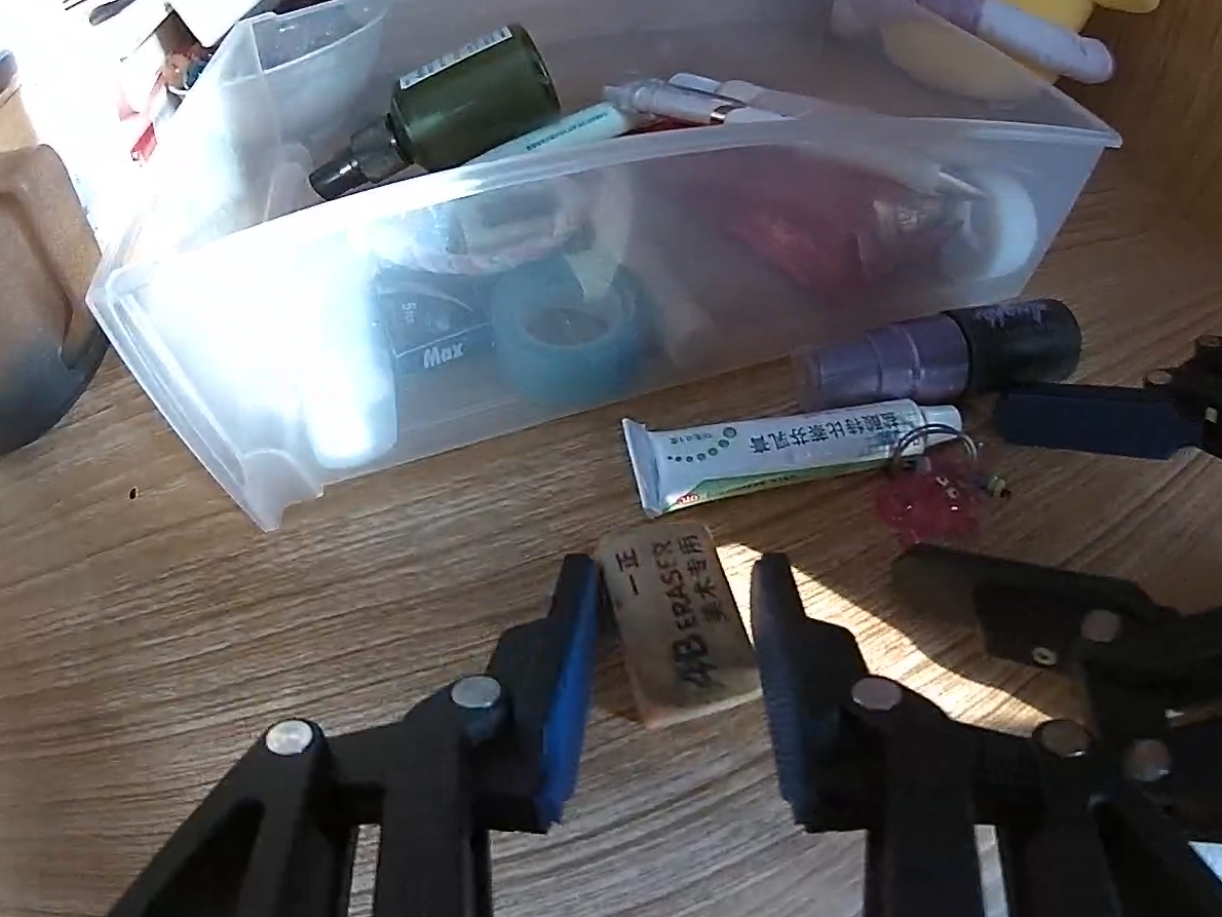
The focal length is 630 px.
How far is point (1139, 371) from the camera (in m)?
0.191
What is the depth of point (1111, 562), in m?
0.142
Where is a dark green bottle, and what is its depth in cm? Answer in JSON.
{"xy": [487, 91], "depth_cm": 18.4}
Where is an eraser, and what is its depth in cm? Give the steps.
Location: (687, 648)
Edge pixels: (620, 635), (736, 602)
Span in pixels = sqrt((736 - 620)^2 + (635 - 602)^2) = 121 px
Actual span: about 2.3 cm
Depth = focal length * actual span / span in pixels = 630 * 2.3 / 121 = 12.0 cm
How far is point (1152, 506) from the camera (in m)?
0.154
